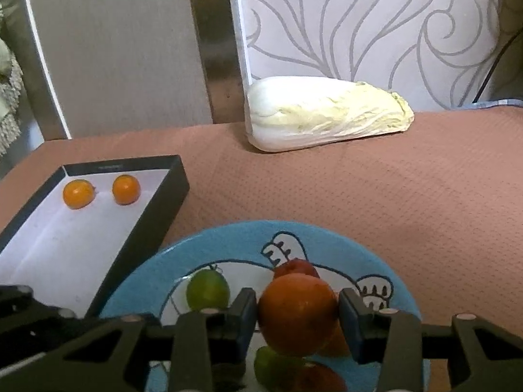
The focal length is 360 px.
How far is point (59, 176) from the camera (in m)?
0.36
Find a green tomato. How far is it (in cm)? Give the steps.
Location: (208, 290)
Endpoints: (186, 290), (229, 288)
Span in pixels = sqrt((229 - 186)**2 + (290 - 288)**2) = 43 px
Physical span ~ 2.9 cm
Depth = focal length * physical span / span in pixels = 360 * 2.9 / 43 = 24.3 cm
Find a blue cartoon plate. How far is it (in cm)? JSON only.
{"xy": [245, 250], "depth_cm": 26.3}
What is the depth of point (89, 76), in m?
0.47
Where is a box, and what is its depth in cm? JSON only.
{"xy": [69, 254], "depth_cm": 29.8}
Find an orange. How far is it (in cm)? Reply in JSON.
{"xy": [125, 189], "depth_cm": 33.8}
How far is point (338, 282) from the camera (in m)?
0.24
